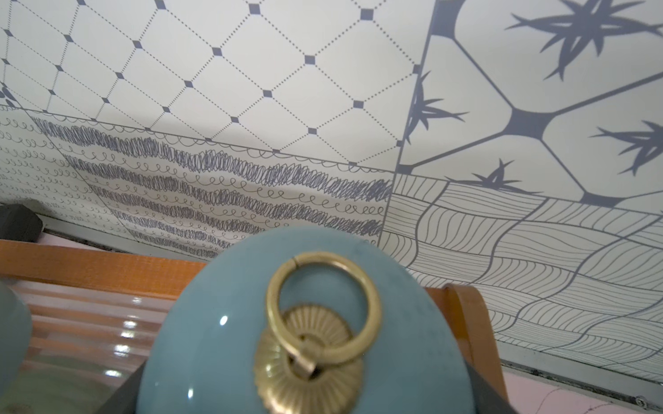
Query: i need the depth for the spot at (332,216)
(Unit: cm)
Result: approximately 31.6 cm
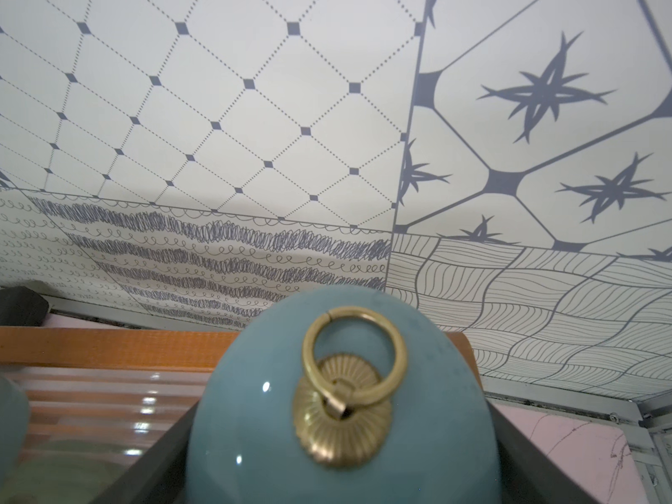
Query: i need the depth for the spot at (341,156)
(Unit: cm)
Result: approximately 20.4 cm
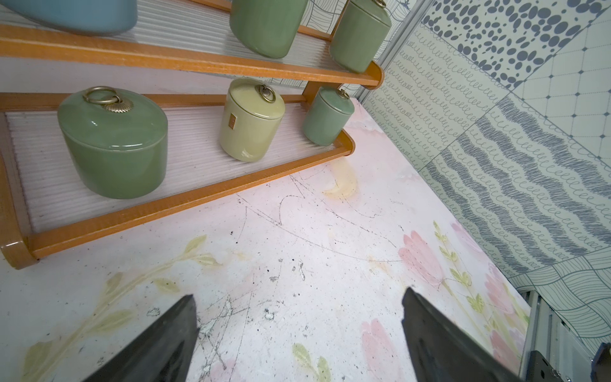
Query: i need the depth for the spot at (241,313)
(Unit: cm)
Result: approximately 22.8 cm
